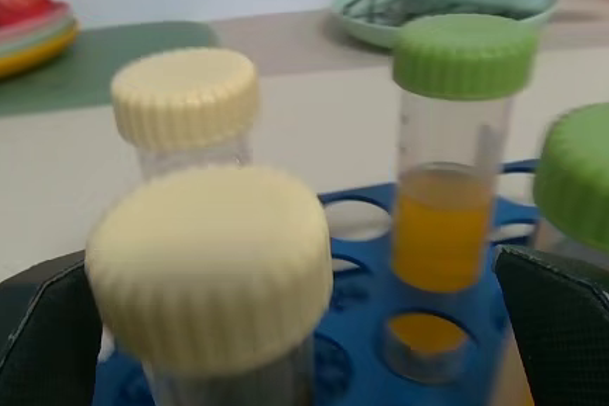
Judging by the image, how wide do you think the cream cap at (x=207, y=267) is?

3.2 centimeters

So how far away from us is the cream cap at (x=207, y=267) in this picture?

6.8 centimeters

